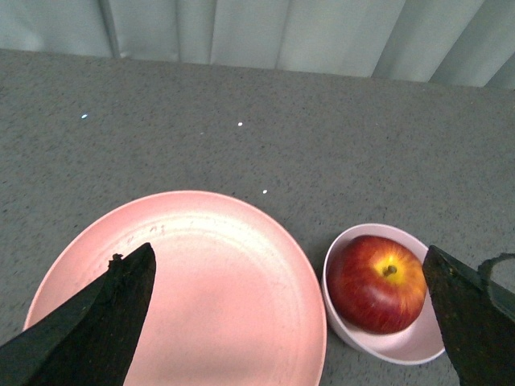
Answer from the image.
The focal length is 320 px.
Compared with the jaws, the apple at pixel (x=377, y=283) is off to the right.
Horizontally, the plate at pixel (x=210, y=274) is offset from the gripper to the left.
The Euclidean distance from the gripper fingertips to the bowl at pixel (x=354, y=235) is 8.6in.
In the end effector frame, the vertical misalignment between the approach axis and the apple at pixel (x=377, y=283) is 4.4in down.
Measured from the camera, the plate at pixel (x=210, y=274) is 11.5in away.
In the gripper's forward direction, the gap from the tips to the apple at pixel (x=377, y=283) measures 3.9in.
